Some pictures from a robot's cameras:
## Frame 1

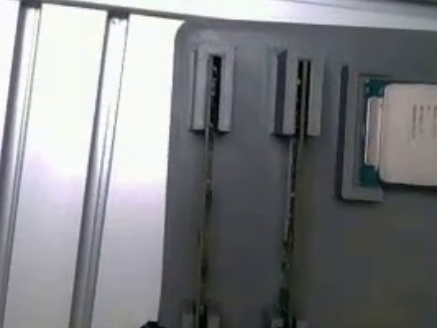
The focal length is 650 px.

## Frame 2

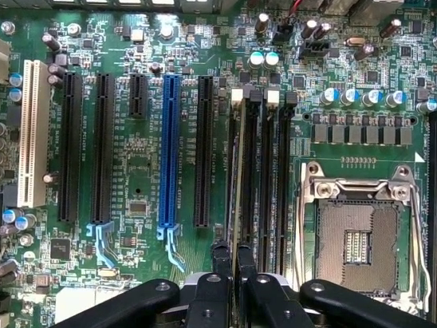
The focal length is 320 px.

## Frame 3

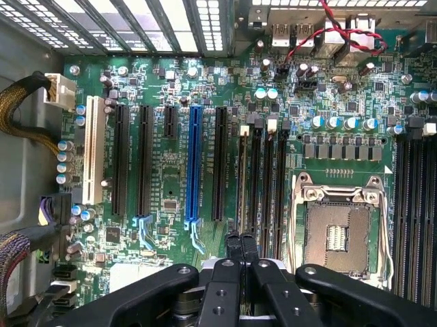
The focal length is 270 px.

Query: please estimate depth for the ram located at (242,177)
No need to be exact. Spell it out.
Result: twenty-one centimetres
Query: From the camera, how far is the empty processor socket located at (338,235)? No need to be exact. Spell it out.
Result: twenty-one centimetres
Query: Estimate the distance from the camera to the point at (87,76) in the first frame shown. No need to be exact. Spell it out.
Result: twenty-eight centimetres
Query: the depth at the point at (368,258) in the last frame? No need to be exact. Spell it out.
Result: twenty-one centimetres
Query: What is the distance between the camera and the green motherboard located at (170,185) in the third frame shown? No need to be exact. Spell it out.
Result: twenty-two centimetres
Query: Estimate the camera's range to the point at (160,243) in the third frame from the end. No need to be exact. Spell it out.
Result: twenty-nine centimetres
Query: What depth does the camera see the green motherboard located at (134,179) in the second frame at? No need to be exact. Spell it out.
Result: nineteen centimetres
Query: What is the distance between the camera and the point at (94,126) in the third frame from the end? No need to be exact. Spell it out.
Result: twenty-nine centimetres
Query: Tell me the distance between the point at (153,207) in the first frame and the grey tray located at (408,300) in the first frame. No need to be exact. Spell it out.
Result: twelve centimetres
